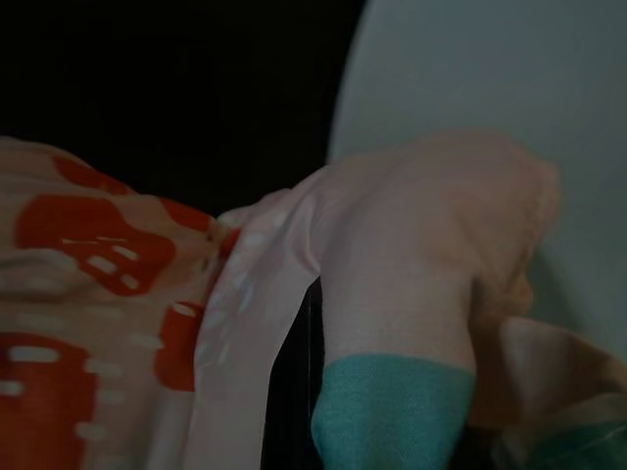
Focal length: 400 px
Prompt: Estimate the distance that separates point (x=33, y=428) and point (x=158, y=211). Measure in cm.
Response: Roughly 10.6 cm.

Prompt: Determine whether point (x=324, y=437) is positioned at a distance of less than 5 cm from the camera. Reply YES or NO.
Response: NO.

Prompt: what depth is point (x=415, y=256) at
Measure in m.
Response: The depth is 0.072 m.

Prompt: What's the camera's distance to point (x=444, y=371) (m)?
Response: Point (x=444, y=371) sits about 0.063 m away.

